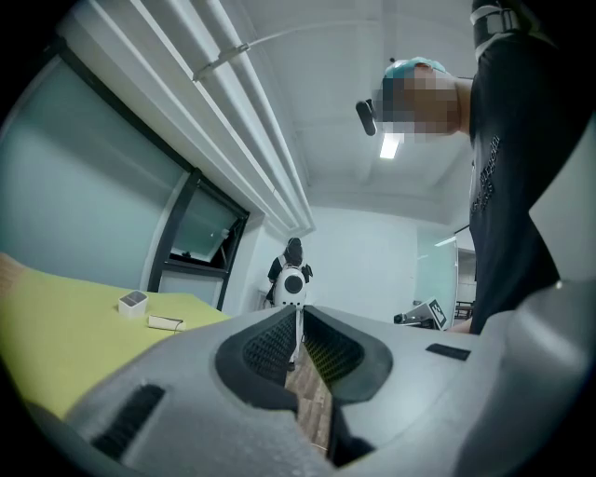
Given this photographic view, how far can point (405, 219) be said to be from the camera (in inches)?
80.65

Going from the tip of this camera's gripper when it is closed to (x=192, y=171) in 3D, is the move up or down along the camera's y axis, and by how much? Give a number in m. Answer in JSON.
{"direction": "up", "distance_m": 0.638}

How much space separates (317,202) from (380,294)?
191.0 centimetres

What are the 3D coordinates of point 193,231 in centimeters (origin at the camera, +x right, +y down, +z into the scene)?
(-114.1, -5.0, 133.4)

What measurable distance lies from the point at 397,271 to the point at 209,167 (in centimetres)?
267.5

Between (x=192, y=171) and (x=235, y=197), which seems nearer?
(x=192, y=171)

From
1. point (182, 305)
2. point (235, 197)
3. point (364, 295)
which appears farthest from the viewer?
point (364, 295)

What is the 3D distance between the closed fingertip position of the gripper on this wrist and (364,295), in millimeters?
2204

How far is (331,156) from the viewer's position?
7.375ft

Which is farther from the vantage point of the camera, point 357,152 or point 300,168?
point 300,168

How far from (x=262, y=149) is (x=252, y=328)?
1.251m

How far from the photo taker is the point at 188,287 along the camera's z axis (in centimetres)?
118.4

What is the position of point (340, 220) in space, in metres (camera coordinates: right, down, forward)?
(0.738, -0.275, 2.383)

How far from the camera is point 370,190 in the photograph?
239.1 cm

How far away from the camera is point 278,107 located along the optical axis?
1.494 m

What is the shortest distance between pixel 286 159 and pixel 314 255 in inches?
63.48

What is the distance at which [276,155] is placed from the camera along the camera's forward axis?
3.544ft

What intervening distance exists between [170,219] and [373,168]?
2913 mm

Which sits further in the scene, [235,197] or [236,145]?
[235,197]

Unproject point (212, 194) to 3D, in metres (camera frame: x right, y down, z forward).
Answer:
(-0.881, -0.435, 1.303)

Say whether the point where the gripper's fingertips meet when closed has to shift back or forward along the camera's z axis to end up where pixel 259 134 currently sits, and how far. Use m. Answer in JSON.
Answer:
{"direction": "forward", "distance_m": 0.824}

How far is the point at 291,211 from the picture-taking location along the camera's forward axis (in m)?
2.025

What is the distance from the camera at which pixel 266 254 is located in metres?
1.972

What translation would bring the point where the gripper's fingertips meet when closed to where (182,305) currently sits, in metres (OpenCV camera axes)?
(-0.725, 0.375, 0.567)

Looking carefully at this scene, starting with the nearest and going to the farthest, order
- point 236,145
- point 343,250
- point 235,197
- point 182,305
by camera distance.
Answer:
point 182,305
point 236,145
point 235,197
point 343,250

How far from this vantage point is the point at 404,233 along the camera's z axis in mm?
1990

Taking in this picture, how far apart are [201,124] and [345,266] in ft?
7.890
